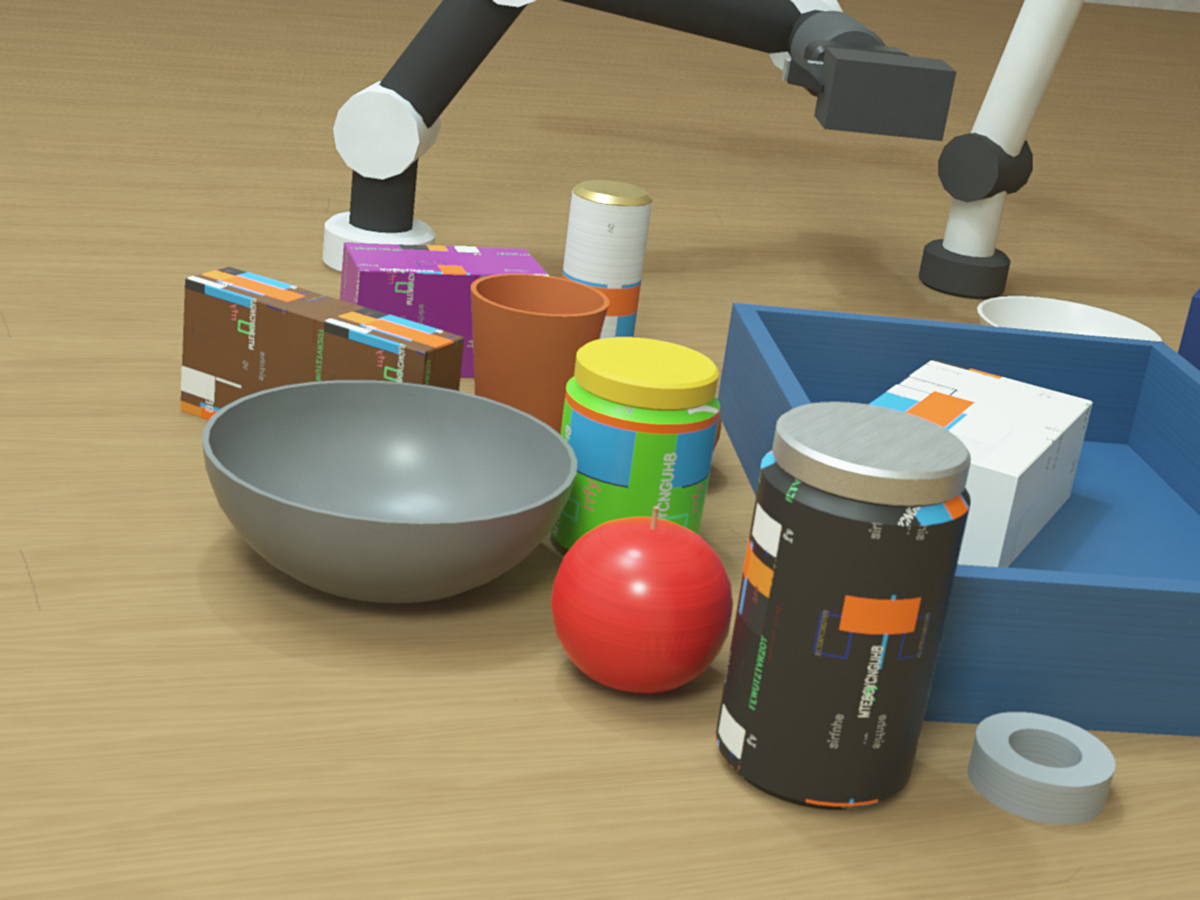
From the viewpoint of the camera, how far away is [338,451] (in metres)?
0.932

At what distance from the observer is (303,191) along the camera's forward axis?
5.162 ft

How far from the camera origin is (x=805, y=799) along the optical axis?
713 millimetres

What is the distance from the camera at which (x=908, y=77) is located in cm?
124.8

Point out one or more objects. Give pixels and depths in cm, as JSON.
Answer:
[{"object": "block", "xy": [885, 94], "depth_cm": 125.2}, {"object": "jar", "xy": [638, 434], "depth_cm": 87.6}]

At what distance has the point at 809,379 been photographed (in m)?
1.150

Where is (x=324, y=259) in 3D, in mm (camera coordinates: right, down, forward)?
(-216, -150, 1358)

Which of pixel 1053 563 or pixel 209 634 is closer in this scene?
pixel 209 634

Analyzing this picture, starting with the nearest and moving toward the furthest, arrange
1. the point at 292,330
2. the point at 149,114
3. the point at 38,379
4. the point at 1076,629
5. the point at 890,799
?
the point at 890,799 → the point at 1076,629 → the point at 292,330 → the point at 38,379 → the point at 149,114

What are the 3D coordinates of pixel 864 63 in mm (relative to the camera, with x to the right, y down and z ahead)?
(190, -277, 1241)

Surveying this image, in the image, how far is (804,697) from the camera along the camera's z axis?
2.290 ft

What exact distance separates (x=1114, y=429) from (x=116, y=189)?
2.822 ft

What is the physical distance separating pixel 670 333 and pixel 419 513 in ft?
1.408

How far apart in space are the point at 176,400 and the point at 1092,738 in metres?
0.582

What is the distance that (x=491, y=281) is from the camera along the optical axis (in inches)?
41.35

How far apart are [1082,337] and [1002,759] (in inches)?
19.53

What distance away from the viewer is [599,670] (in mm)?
768

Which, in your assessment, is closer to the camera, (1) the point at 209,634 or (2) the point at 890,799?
(2) the point at 890,799
